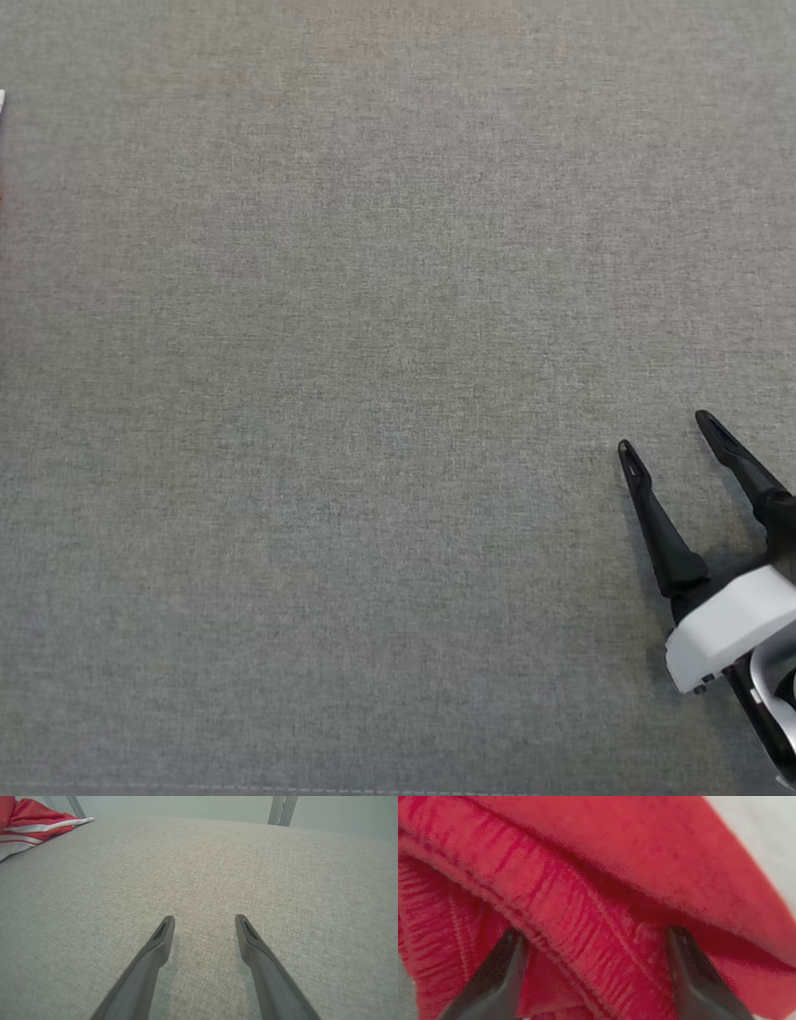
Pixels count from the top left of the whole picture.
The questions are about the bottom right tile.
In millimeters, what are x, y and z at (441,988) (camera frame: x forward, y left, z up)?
(103, 47, -25)

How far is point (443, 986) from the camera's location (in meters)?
0.103

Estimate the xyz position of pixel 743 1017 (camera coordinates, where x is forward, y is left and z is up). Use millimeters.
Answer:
(72, -31, -23)

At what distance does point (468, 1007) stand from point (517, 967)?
0.060 ft

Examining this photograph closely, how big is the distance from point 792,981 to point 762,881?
0.037 meters

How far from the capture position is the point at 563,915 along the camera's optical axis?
8.2cm

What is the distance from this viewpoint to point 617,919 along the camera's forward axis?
92mm

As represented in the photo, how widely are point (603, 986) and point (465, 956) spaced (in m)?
0.046

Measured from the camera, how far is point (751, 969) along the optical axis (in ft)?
0.328

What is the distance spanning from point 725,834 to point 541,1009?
2.85 inches

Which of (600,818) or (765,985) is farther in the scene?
(765,985)

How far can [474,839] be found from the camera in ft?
0.248

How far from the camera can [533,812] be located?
0.250ft

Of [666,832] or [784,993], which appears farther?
[784,993]

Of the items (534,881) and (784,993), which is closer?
(534,881)

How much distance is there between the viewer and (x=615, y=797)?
7.9cm

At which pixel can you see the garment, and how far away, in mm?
(593,815), 78 mm

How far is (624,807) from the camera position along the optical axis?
0.079 meters
